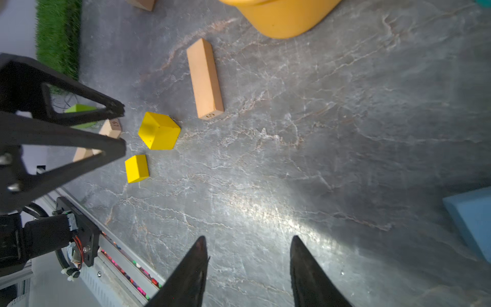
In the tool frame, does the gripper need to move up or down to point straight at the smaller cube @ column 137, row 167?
Down.
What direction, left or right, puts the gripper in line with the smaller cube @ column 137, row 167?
Left.
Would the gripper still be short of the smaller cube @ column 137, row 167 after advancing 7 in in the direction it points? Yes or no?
No.
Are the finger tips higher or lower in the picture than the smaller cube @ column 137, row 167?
Lower.
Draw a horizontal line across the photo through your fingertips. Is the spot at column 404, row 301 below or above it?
Below.
